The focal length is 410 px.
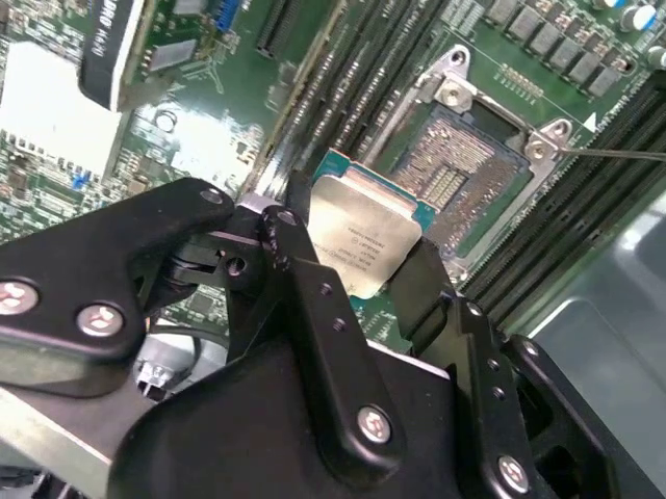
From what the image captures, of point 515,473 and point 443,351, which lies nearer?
point 515,473

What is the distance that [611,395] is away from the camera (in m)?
0.174

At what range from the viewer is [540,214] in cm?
19.6

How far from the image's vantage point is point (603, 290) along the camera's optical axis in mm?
200

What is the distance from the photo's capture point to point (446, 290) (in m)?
0.127

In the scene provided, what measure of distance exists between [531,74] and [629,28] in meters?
0.036

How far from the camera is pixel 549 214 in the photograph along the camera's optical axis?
19.8 centimetres

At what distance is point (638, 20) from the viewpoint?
0.151 meters

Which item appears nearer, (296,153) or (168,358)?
(296,153)

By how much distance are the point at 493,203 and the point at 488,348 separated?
0.368 feet

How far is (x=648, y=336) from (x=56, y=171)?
27.3 cm

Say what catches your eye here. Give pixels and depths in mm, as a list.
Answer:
- open socket [455,167]: 186 mm
- cpu [359,236]: 147 mm

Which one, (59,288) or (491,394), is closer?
(59,288)

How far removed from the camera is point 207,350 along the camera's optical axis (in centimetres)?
26.4

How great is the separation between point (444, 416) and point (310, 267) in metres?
0.041

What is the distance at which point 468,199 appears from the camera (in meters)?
0.193

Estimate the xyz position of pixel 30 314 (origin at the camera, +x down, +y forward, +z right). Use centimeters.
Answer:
(0.9, 5.5, -4.1)

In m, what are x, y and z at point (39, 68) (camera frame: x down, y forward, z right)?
(-0.071, 0.161, -0.116)
